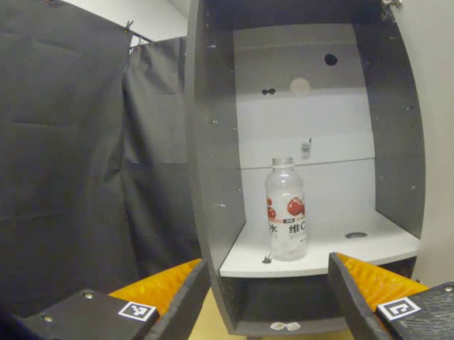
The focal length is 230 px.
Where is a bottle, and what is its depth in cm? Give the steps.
Location: (283, 180)
Endpoints: (267, 210), (304, 207)
Apparent size = √((304 - 267)² + (210 - 207)²) = 37 px
Actual size ≈ 6.2 cm
Depth = focal length · actual size / apparent size = 230 · 6.2 / 37 = 38.5 cm
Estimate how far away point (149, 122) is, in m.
1.019
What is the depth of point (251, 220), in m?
0.605
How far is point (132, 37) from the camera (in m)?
1.130
